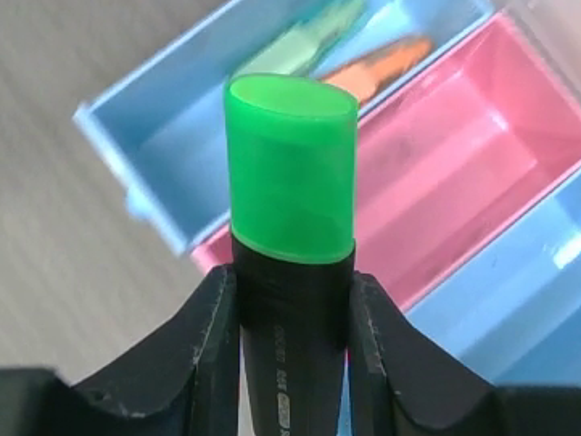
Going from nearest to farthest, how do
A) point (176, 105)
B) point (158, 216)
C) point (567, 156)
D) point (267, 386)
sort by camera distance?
point (267, 386), point (158, 216), point (567, 156), point (176, 105)

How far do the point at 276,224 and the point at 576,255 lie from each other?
0.261 m

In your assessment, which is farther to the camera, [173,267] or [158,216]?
[173,267]

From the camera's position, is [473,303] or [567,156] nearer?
[567,156]

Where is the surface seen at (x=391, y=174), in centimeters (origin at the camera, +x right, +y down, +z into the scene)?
(5.4, -2.3, 33.2)

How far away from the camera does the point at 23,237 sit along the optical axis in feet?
1.094

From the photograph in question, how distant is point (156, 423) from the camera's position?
0.187ft

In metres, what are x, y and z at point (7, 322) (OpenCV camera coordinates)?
(-0.147, 0.054, 0.331)

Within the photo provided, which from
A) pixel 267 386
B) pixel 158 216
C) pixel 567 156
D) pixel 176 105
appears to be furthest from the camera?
pixel 176 105

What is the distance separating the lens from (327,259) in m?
0.125

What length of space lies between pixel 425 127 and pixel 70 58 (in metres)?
0.193

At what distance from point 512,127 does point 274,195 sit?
0.246 m

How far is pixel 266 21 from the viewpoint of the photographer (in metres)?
0.304

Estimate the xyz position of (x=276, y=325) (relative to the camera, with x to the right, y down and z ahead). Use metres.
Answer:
(-0.003, 0.023, 0.135)

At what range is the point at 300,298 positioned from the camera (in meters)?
0.129

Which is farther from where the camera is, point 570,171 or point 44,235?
point 44,235

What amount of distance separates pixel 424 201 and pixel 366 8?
107mm

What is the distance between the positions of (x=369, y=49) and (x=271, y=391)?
0.767ft

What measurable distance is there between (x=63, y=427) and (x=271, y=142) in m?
0.075

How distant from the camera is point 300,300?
13.0 cm

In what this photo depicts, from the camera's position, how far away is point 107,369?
0.088m

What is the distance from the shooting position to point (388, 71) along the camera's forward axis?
1.041ft

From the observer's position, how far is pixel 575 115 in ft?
0.866
